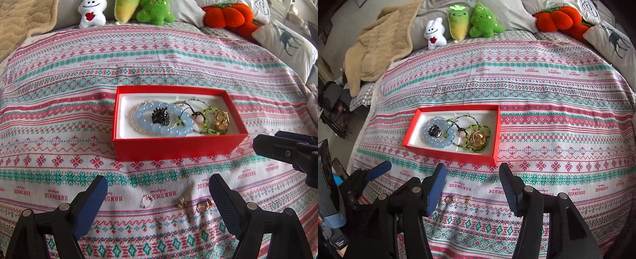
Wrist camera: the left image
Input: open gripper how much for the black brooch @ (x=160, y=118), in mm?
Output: 23 mm
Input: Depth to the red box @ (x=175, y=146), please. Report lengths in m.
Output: 0.178 m
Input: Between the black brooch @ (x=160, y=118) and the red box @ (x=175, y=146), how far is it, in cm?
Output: 4.2 cm
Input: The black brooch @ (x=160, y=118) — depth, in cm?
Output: 18.8 cm
